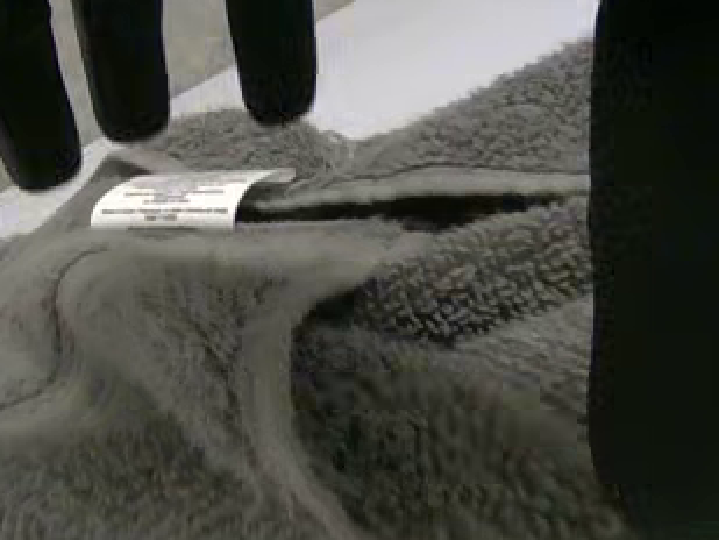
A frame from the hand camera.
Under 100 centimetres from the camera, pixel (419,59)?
yes
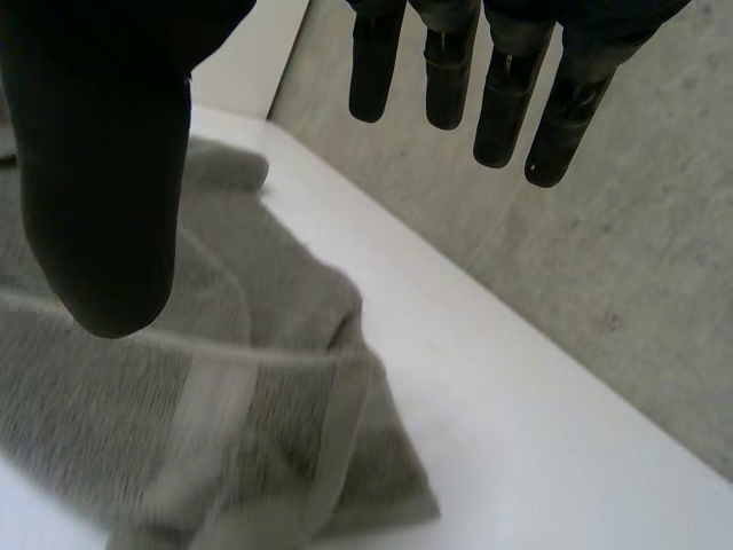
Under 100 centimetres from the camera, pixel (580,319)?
yes
